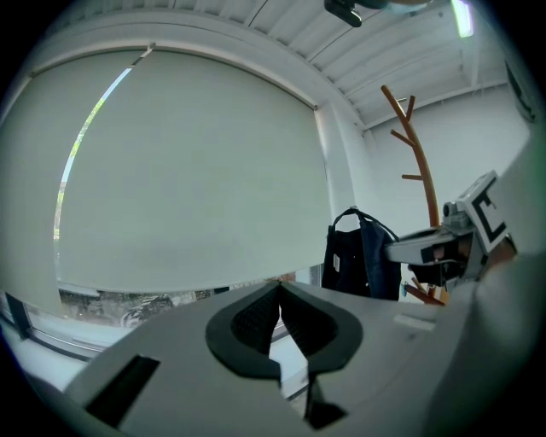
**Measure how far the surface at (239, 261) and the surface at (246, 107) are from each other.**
about 0.969m

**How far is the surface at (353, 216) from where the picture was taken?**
about 0.951m

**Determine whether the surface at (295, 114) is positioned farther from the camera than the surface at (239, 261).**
yes

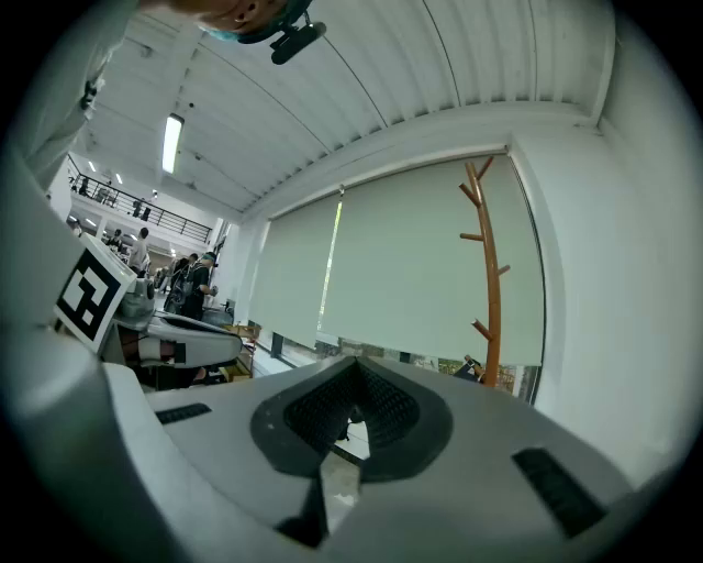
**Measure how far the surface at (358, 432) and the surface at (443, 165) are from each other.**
about 2.090m

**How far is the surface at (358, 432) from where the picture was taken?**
about 0.658m

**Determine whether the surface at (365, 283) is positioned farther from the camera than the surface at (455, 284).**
yes

